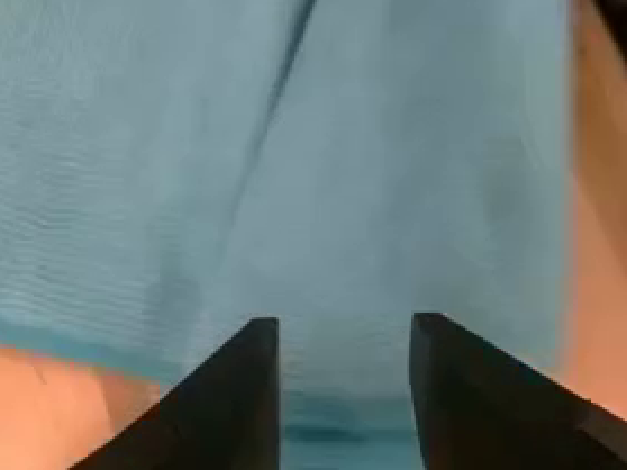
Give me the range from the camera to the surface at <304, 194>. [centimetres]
It's roughly 15.4 centimetres from the lens.
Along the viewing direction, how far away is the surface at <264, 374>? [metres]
The depth is 0.085 metres.
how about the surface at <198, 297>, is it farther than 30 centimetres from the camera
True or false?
False
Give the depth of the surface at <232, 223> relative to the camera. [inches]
6.0 inches from the camera.
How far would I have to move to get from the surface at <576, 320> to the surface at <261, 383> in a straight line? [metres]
That's roughly 0.110 metres.
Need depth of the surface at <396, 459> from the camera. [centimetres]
It's about 14.7 centimetres away.
